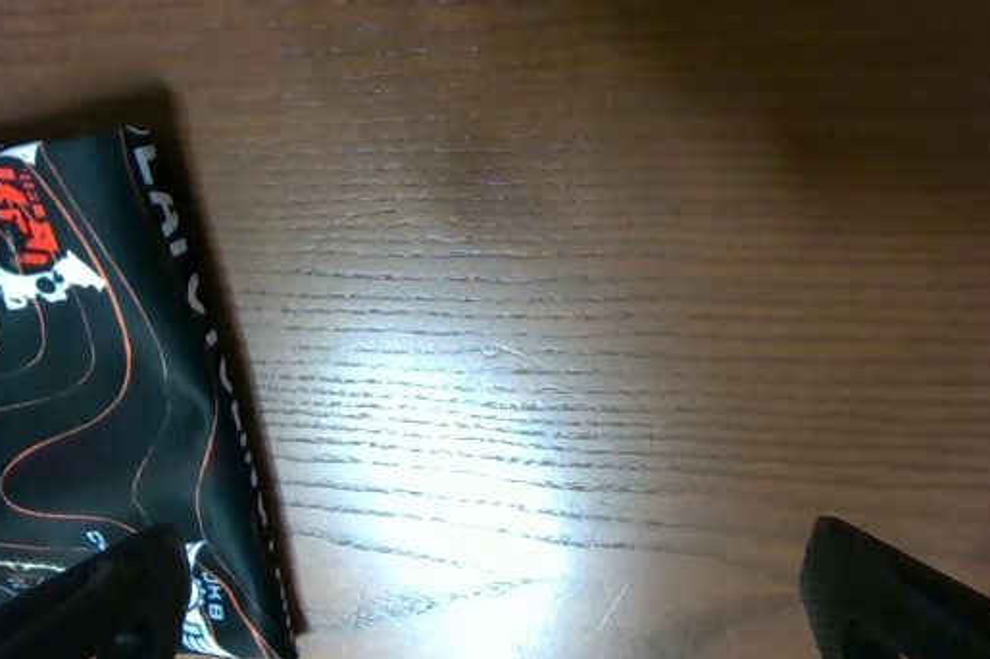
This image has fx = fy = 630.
> Is the gripper going to be short of the black fabric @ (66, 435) even after moving 6 cm in the direction it points?
[1] Yes
[2] No
1
> Lateral shift needed to align the end effector with the black fabric?
[1] right by 13 cm
[2] left by 13 cm
2
